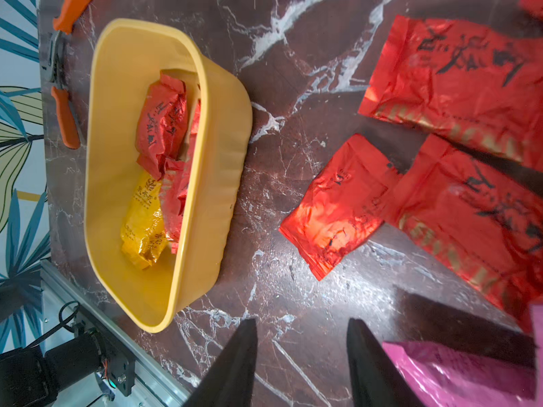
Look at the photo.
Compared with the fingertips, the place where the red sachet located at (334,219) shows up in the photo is higher.
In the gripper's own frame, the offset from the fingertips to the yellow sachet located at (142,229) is 6.8 in left, 1.9 in down and 5.6 in forward.
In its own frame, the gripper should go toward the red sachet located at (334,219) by 0.9 in right and 0.2 in up.
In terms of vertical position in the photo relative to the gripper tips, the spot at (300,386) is further down.
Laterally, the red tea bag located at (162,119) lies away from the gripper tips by 5.4 in left.
